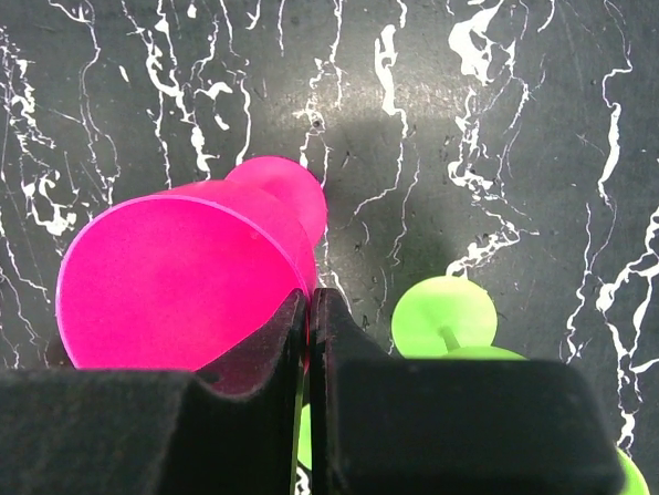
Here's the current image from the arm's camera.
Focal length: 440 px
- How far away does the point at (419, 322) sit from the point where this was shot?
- approximately 31.1 centimetres
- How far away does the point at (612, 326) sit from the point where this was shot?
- approximately 30.5 centimetres
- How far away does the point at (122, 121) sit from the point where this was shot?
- approximately 28.7 centimetres
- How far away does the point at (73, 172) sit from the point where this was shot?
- approximately 29.8 centimetres
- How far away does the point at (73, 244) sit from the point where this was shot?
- approximately 13.2 centimetres
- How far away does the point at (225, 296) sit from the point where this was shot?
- approximately 19.0 centimetres
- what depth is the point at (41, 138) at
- approximately 29.3 centimetres
